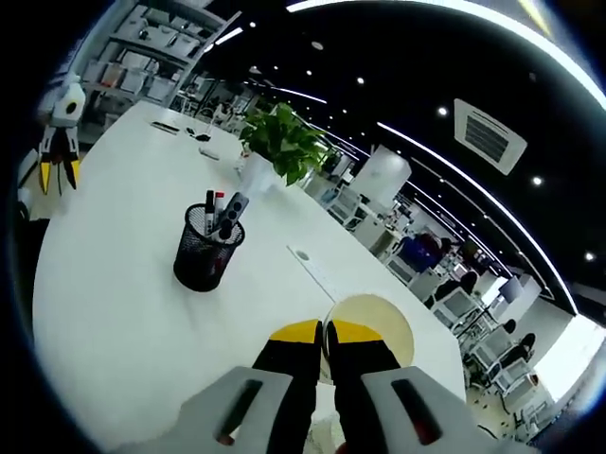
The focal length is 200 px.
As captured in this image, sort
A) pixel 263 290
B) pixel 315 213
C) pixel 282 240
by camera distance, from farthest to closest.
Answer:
pixel 315 213
pixel 282 240
pixel 263 290

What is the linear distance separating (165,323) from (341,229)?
0.95 meters

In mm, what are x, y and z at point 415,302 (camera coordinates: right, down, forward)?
(440, 323, 801)

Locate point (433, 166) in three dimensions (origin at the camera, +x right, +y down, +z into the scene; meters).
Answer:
(2.940, -1.673, 4.369)

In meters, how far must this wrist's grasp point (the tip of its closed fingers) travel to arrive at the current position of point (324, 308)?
0.29

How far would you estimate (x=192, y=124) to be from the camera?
1.06 m

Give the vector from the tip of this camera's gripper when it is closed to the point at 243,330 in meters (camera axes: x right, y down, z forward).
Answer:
(-0.116, 0.083, 0.113)

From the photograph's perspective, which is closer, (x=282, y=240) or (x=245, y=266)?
(x=245, y=266)

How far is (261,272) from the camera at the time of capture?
0.38 metres

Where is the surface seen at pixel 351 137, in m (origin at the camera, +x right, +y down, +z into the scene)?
(0.913, -2.631, 5.108)

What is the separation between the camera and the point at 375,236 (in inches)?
119.50

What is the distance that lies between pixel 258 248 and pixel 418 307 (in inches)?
28.54

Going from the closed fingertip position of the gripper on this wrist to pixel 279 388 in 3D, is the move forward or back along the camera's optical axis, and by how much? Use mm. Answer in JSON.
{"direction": "back", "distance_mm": 78}

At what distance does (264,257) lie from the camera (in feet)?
1.40

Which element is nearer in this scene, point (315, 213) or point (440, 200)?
point (315, 213)

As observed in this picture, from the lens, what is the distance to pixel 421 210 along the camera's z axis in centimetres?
498.6

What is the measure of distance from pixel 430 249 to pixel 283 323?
7.946 ft

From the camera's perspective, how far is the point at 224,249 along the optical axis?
0.23m

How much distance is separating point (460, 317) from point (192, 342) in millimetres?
2716

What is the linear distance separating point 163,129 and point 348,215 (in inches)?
115.91

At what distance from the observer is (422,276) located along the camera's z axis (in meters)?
2.43

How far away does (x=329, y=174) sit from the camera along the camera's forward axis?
526.8 cm

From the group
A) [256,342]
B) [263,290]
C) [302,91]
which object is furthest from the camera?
[302,91]

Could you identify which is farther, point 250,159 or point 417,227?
point 417,227

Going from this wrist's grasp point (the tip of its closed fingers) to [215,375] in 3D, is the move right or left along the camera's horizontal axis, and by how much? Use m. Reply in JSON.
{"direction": "left", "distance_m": 0.128}

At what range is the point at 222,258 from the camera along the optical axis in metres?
0.24

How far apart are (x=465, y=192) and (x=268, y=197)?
5.16 metres
